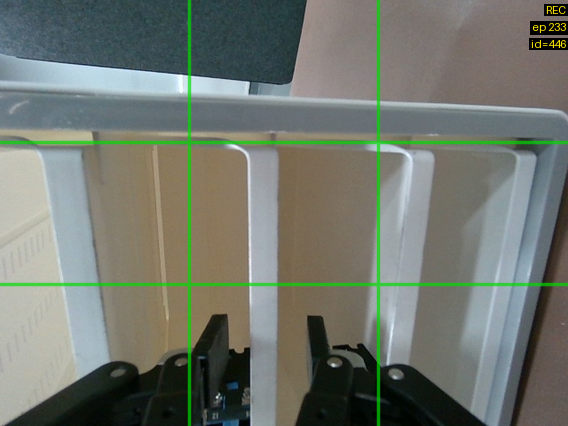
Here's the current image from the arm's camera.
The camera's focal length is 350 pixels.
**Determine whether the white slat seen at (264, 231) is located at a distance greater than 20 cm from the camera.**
no

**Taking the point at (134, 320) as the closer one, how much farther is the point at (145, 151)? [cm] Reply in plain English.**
Looks like 6.2 cm.

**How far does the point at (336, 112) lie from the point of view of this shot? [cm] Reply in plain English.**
Roughly 12.5 cm from the viewpoint.

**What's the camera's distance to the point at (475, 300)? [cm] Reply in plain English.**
19.9 cm from the camera.

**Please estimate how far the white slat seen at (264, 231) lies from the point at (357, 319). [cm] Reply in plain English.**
Just about 9.9 cm.

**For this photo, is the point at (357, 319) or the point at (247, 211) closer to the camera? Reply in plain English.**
The point at (357, 319), by the look of it.

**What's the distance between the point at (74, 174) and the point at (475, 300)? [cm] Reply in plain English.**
20.9 cm

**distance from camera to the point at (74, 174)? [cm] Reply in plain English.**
About 11.2 cm.

